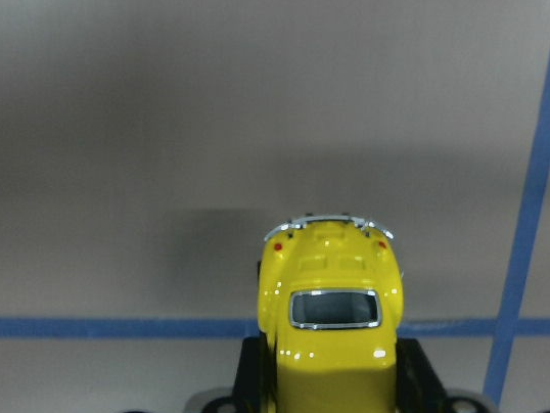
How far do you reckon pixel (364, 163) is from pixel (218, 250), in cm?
7.1 cm.
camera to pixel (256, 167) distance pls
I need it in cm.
19.0 cm.
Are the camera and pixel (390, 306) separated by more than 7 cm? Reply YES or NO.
YES.
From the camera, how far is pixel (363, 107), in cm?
18.6 cm.
